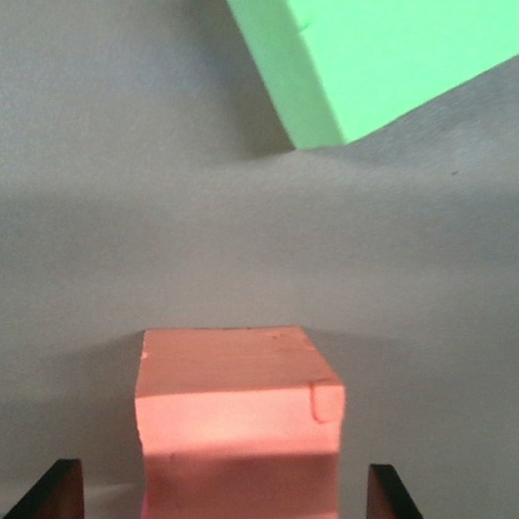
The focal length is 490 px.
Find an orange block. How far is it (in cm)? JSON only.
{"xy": [240, 407], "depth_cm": 13.8}
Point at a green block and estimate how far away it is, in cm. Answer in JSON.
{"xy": [345, 65], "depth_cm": 11.8}
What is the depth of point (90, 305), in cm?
18.3
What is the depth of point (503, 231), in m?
0.198
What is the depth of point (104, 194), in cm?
17.3
